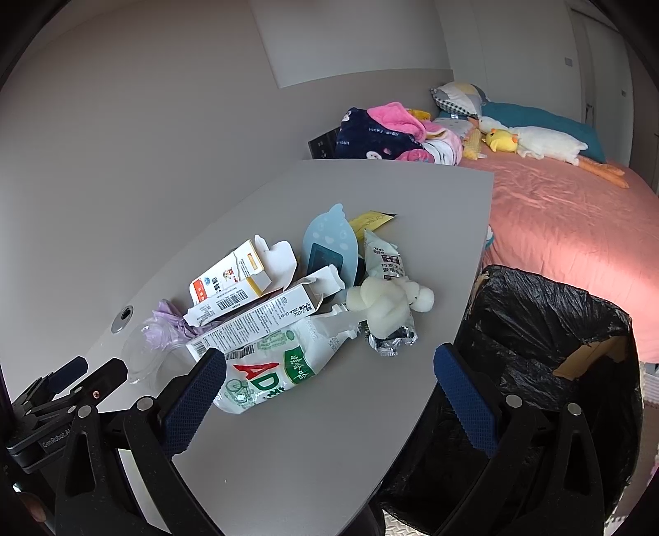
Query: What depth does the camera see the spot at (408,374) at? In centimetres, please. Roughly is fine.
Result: 19 cm.
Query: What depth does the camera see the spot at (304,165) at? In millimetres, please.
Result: 605 mm.
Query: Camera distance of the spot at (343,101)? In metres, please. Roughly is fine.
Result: 0.71 m.
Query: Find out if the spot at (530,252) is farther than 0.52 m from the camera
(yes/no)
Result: Yes.
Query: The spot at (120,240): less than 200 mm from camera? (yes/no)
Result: No.
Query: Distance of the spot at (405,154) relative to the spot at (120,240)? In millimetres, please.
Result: 662 mm.
